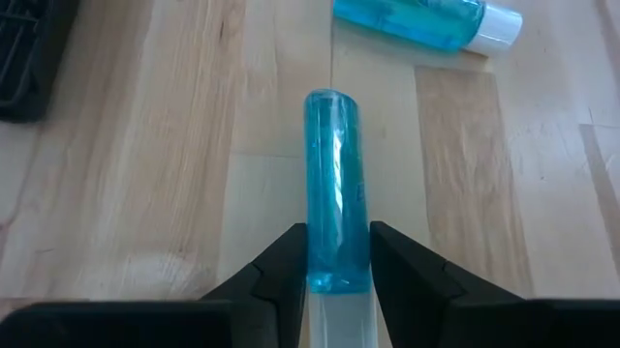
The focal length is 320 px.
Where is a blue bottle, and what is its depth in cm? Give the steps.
Pixel: (337, 184)
Endpoints: (306, 220), (366, 217)
Span in the image = sqrt((366 - 306)^2 + (220 - 217)^2) = 60 px
Actual span: about 2.0 cm
Depth = focal length * actual span / span in the image = 320 * 2.0 / 60 = 10.7 cm
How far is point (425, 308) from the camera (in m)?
0.07
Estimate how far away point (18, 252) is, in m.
0.11
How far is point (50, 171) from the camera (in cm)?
11.9
